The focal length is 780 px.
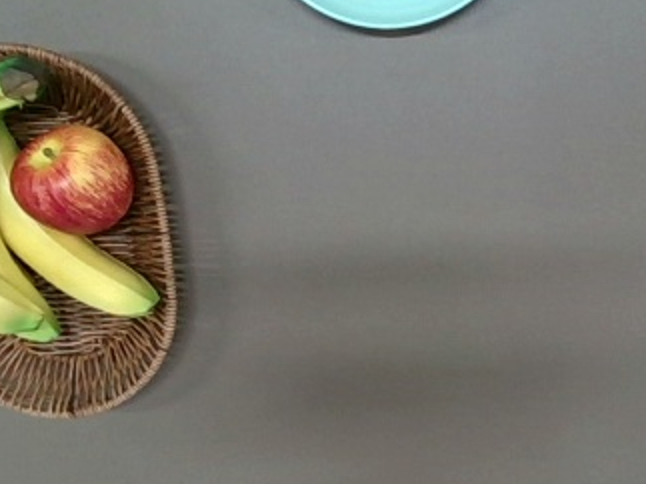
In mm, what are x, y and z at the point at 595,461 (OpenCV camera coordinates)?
(220, 177, 602)

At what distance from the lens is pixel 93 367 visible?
626 mm

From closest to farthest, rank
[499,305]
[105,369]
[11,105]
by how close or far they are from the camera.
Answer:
[11,105], [499,305], [105,369]

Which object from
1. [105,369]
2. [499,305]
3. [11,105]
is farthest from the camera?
[105,369]

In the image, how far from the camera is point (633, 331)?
575 millimetres

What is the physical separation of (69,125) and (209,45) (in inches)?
4.67

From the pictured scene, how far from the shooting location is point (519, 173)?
561mm

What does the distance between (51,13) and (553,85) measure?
1.191 feet

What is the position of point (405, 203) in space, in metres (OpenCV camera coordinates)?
(0.062, -0.029, 0.578)

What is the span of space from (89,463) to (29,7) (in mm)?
362

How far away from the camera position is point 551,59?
54.1cm

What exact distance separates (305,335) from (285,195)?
4.37 inches

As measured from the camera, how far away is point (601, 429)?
1.952ft

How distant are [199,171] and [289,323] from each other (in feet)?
0.441

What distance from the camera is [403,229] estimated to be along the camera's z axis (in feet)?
1.910

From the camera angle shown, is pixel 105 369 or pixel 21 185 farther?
pixel 105 369

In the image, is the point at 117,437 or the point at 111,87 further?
the point at 117,437

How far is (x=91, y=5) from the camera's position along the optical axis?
0.578 meters

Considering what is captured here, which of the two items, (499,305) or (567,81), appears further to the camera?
(499,305)

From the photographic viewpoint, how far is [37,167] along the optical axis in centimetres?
54.2

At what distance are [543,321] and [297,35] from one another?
28.0 cm

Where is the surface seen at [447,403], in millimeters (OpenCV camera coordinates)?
(99, 129, 608)

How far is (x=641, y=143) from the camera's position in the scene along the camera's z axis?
0.544 m
